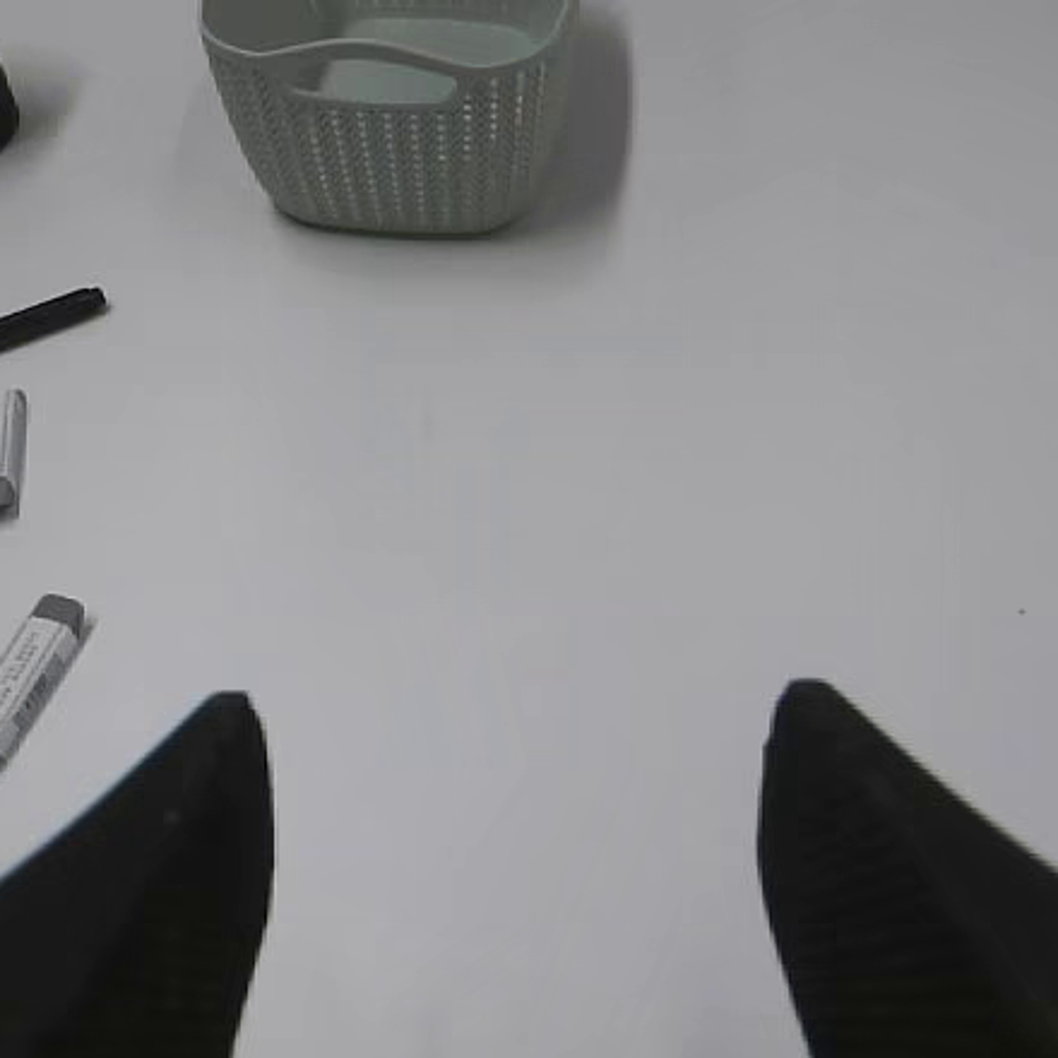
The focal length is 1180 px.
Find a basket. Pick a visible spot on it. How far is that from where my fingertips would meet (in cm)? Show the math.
Where the fingertips would meet: pixel (523, 779), depth ≈ 12.1 cm
Basket: pixel (388, 147), depth ≈ 48.0 cm
Forward = object depth - fingertip depth = 48.0 - 12.1 = 35.9 cm
Right of the fingertips ≈ -5.8 cm
Down from the fingertips ≈ -18.1 cm
Total distance = √(forward² + right² + down²) = √(35.9² + (-5.8)² + (-18.1)²) = 40.6 cm
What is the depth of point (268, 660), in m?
0.40
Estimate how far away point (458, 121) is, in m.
0.47
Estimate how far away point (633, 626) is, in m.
0.41
